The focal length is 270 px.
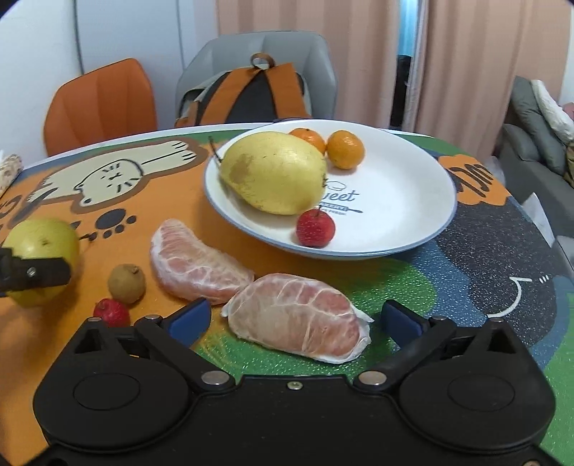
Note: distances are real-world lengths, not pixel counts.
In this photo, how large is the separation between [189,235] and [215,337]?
0.08m

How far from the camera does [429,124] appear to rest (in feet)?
4.48

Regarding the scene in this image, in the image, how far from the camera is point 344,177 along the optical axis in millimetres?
252

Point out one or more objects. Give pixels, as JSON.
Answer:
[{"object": "grey sofa", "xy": [530, 143]}]

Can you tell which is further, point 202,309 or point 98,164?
point 98,164

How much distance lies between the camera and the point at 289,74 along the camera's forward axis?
22.33 inches

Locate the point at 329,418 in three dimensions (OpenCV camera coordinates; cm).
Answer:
(0.7, 3.7, 4.5)

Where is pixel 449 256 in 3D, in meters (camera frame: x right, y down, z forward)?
(0.124, 0.016, 0.188)

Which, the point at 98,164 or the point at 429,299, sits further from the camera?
the point at 98,164

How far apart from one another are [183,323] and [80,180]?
0.34m

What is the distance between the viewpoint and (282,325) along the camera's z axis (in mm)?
129

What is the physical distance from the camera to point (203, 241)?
0.20 metres

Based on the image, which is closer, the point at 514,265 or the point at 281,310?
the point at 281,310

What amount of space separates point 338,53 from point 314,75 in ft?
2.56

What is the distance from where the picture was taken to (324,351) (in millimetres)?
120

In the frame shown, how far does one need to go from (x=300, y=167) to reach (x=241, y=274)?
0.08 meters

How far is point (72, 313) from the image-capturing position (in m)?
0.14

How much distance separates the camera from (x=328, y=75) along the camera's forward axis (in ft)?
1.92
